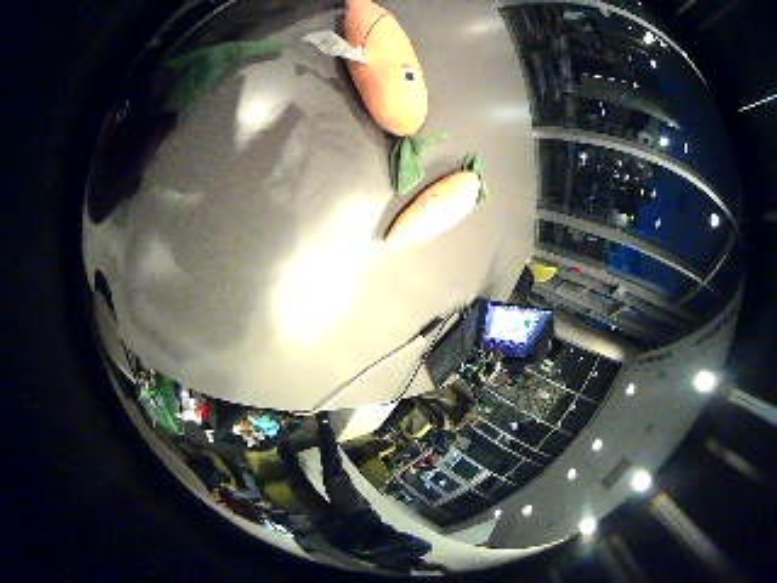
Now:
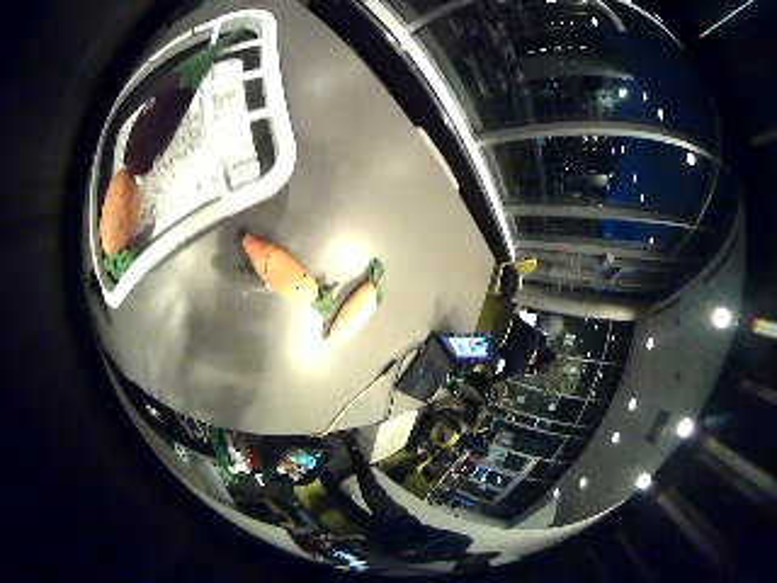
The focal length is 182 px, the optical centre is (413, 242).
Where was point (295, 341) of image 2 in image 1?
[327, 215]
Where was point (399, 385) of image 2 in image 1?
[429, 357]
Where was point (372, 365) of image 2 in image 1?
[415, 317]
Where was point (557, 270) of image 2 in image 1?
[563, 289]
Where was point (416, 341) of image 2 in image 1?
[463, 302]
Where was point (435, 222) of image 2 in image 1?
[517, 162]
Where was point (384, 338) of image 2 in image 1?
[441, 280]
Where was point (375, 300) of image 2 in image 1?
[476, 195]
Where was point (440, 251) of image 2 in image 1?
[512, 199]
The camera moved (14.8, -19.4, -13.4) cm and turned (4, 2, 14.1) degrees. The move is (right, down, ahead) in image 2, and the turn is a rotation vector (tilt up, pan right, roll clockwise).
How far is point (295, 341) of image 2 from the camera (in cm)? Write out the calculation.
Match in image 1: (327, 215)
Lens distortion: too large to triangulate
Depth by eye ≈ 30.2 cm
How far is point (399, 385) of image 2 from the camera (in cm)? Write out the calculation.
Match in image 1: (429, 357)
Lens distortion: too large to triangulate
Depth by eye ≈ 53.1 cm
